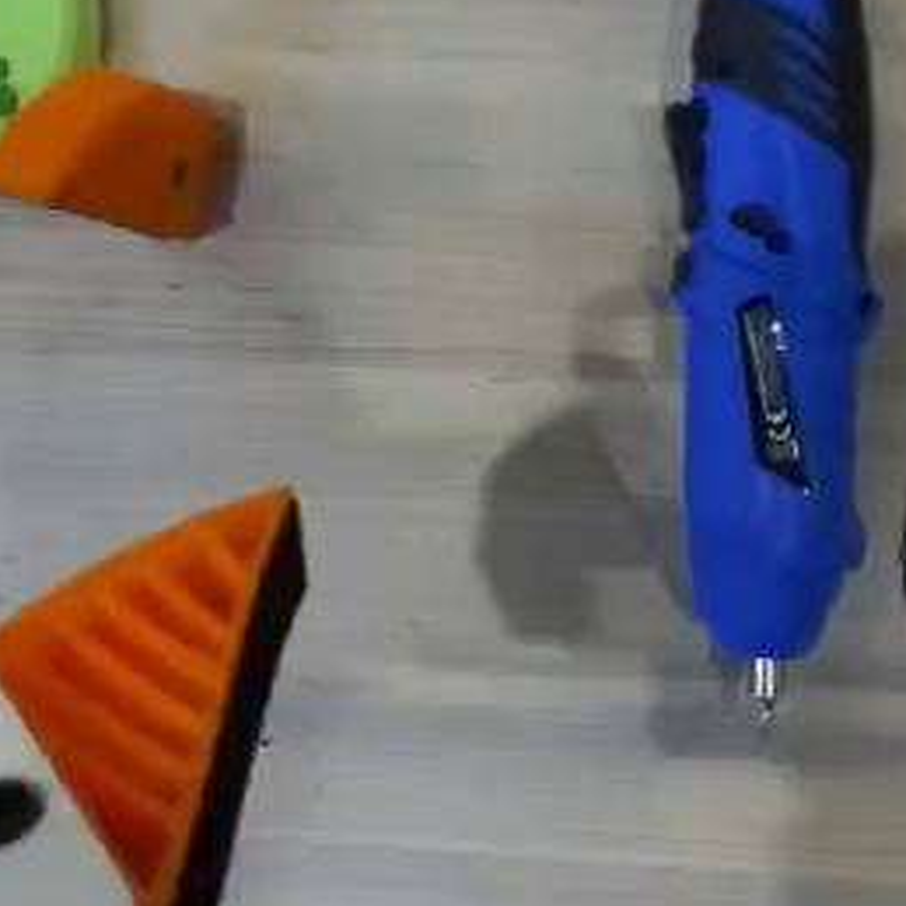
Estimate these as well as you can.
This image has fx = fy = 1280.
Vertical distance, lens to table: 37.5 centimeters
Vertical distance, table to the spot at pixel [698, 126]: 3.1 centimeters
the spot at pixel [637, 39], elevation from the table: 0.0 centimeters
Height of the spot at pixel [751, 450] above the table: 4.3 centimeters
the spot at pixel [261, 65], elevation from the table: 0.0 centimeters
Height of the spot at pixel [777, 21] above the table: 3.7 centimeters
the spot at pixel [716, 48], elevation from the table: 3.2 centimeters
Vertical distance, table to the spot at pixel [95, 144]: 7.1 centimeters
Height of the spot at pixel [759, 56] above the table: 3.6 centimeters
